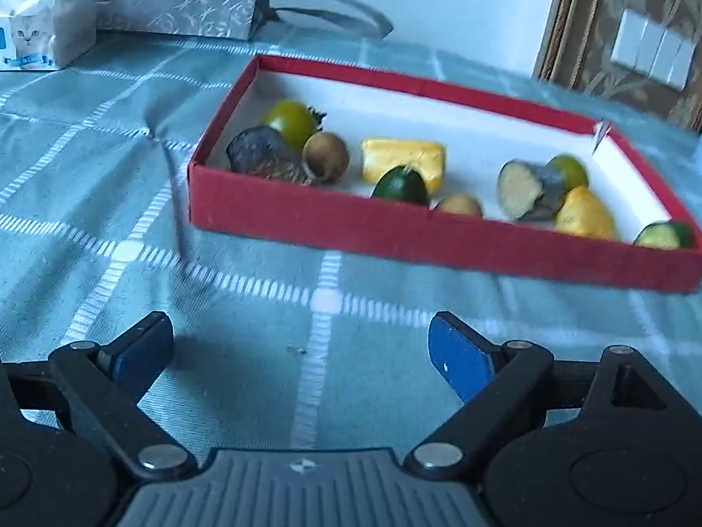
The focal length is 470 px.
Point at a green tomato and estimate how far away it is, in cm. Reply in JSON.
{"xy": [291, 118], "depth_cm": 26.9}
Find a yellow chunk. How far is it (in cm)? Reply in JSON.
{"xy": [381, 155], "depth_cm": 26.3}
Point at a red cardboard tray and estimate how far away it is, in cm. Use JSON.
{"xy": [486, 129], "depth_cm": 36.4}
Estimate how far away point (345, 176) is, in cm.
27.7
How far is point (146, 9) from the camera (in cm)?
45.0
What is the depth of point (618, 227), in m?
0.28
